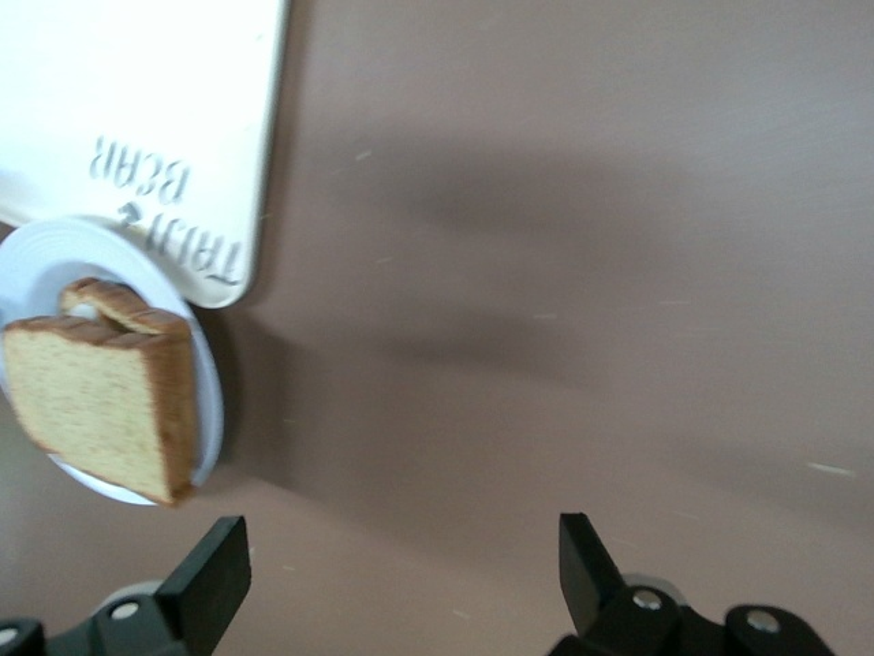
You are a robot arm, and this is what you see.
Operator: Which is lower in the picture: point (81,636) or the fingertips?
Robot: Point (81,636)
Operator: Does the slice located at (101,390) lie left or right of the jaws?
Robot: Left
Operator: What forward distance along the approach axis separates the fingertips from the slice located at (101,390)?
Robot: Roughly 16.5 cm
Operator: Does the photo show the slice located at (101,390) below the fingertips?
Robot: No
